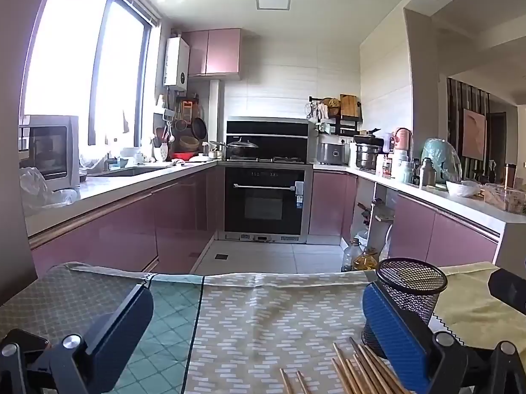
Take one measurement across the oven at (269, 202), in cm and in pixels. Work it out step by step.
Real size ≈ 79.9 cm
Opposite edges: (225, 199), (309, 205)
Size in pixels = sqrt((309 - 225)^2 + (205 - 199)^2) = 84 px
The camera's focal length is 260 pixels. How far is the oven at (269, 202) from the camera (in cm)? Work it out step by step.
Depth = focal length * real size / size in pixels = 260 * 79.9 / 84 = 247.3 cm
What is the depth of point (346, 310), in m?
0.337
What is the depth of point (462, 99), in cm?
251.8
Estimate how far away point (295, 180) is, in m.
2.382
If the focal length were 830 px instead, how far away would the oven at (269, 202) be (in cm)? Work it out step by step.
Depth = focal length * real size / size in pixels = 830 * 79.9 / 84 = 789.5 cm
